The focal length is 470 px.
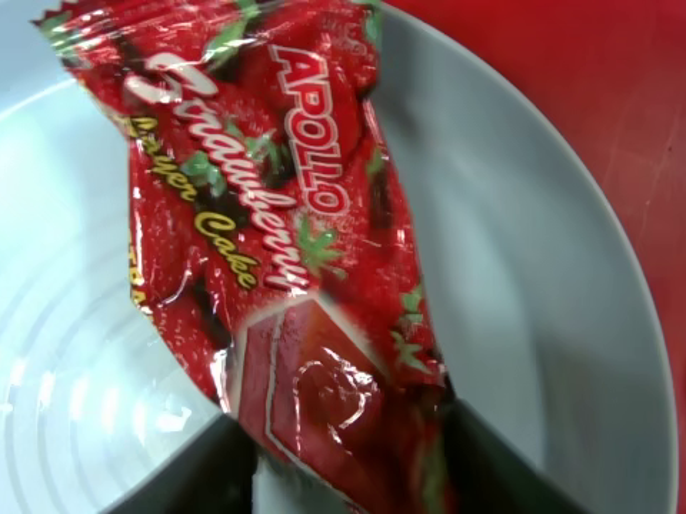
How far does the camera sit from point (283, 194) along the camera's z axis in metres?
0.078

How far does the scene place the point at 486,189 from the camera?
10.1 centimetres

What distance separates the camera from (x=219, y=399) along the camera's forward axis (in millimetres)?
80

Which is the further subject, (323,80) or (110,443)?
(110,443)

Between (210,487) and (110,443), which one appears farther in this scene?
(110,443)

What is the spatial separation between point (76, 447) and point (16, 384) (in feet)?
0.063

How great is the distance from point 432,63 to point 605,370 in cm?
7.4

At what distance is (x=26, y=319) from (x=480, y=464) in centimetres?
9.9

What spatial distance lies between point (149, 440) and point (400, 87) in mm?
96

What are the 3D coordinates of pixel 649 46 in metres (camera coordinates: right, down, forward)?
(0.074, -0.051, 0.110)

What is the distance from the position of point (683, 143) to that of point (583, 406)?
6.8 centimetres

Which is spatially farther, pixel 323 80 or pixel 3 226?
pixel 3 226

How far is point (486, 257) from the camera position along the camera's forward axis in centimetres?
10.3

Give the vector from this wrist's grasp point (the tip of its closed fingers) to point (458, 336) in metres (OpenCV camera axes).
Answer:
(0.025, -0.016, 0.010)

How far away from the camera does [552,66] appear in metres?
0.109

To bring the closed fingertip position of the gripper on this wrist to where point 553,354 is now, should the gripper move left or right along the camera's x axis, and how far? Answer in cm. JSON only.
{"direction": "right", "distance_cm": 4.5}

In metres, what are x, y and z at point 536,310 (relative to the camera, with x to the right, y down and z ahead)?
(0.043, 0.012, 0.102)

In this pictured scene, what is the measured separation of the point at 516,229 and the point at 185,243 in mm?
68

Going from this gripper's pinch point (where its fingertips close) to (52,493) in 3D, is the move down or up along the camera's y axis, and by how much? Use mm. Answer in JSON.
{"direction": "down", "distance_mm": 19}

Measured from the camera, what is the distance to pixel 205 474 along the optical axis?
0.064 meters

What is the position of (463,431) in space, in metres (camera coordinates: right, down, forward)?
(0.020, 0.029, 0.076)

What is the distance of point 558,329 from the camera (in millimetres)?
100

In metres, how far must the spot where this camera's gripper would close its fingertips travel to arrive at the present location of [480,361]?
0.033

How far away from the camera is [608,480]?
0.308ft

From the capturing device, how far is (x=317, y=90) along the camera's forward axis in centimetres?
7.7
